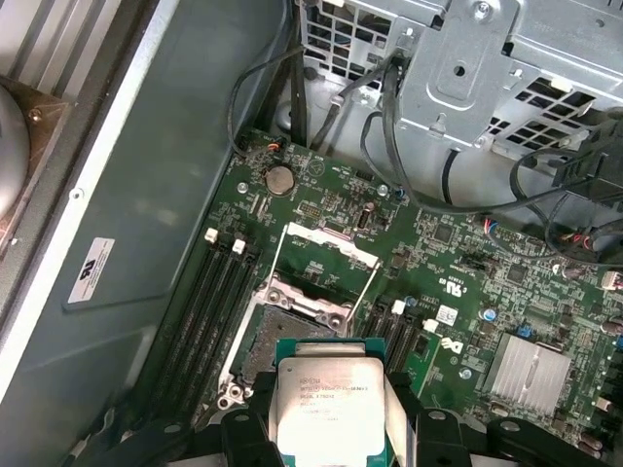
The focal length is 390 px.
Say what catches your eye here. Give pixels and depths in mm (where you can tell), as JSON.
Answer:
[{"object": "levers", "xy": [367, 286], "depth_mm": 272}, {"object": "board", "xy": [467, 293], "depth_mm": 272}, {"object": "cover", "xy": [341, 242]}]

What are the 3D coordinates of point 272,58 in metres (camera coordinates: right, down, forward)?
(-0.025, -0.122, 0.262)

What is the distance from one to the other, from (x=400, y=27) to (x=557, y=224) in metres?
0.188

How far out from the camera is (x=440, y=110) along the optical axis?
199 millimetres

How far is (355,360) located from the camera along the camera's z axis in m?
0.155

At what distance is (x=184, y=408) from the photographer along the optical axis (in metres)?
0.269

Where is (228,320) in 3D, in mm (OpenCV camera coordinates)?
(-57, 58, 272)

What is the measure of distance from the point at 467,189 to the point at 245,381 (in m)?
0.214

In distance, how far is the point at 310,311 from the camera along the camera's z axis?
0.873 ft

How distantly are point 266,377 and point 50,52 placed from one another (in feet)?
1.091

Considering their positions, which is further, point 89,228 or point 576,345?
point 576,345

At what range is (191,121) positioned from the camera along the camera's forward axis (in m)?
0.203

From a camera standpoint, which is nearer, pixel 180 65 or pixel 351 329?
pixel 180 65

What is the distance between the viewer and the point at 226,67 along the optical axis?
0.219 metres

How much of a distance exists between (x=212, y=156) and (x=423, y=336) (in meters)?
0.183

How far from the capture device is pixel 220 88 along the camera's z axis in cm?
22.3

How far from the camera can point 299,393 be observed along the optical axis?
0.499 feet

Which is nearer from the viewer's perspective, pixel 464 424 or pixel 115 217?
pixel 464 424
